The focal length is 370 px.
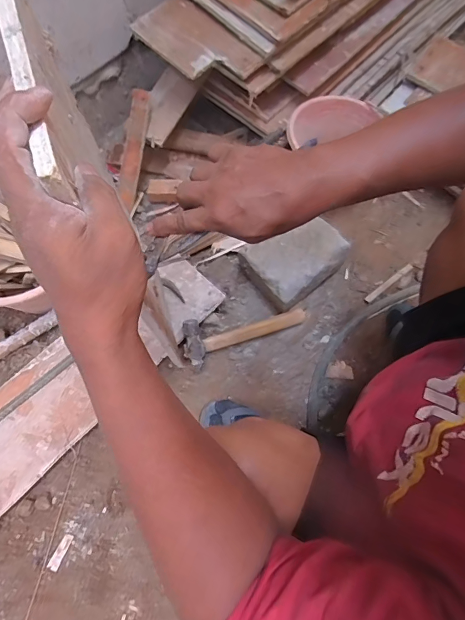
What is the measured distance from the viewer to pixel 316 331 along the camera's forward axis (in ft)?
2.981

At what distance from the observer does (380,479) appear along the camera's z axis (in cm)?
33.9

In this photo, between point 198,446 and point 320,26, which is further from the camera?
point 320,26

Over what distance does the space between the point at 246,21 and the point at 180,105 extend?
0.264 meters

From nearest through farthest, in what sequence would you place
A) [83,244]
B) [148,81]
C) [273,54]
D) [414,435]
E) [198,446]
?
[83,244] → [198,446] → [414,435] → [273,54] → [148,81]

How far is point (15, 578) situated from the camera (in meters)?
0.674

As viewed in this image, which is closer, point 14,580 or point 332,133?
point 14,580

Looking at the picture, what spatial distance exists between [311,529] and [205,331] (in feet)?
1.476

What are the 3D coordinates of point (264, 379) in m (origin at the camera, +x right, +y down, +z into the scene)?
(0.072, 0.157, 0.848)

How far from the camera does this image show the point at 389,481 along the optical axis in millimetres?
331

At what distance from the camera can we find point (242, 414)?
759mm

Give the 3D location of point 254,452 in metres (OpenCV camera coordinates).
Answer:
(0.021, 0.135, 0.353)

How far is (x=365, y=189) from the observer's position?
305 millimetres

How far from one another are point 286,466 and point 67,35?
3.176 feet

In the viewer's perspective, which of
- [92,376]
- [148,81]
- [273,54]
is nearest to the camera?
[92,376]

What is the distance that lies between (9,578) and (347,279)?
936mm

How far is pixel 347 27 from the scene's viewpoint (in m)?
0.916

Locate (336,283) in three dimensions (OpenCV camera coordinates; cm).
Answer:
(26.6, -6.7, 95.4)

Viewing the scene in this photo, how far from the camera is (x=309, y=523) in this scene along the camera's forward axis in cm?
69.5

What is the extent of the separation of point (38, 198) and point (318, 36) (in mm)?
941

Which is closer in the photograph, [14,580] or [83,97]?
[14,580]

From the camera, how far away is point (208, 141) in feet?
3.394

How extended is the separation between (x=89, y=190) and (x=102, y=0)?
0.897 m
